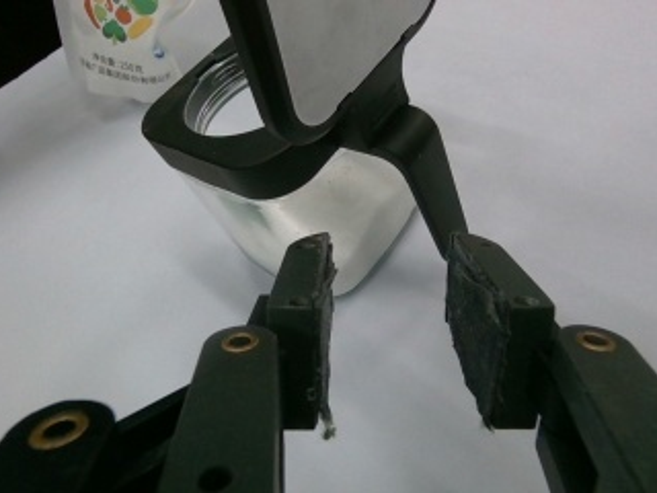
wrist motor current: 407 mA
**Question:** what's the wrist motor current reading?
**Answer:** 407 mA

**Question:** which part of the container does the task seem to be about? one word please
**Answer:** lid

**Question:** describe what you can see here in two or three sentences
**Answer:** a clear container with a black rim sits on a white surface, with its hinged top raised. a white pouch with a colourful print and chinese text stands behind it. two black gripper jaws with worn, rough pads reach in from the bottom.

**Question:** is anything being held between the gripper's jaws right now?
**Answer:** no, nothing between them

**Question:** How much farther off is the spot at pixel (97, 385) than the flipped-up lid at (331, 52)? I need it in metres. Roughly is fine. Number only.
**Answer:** 0.11

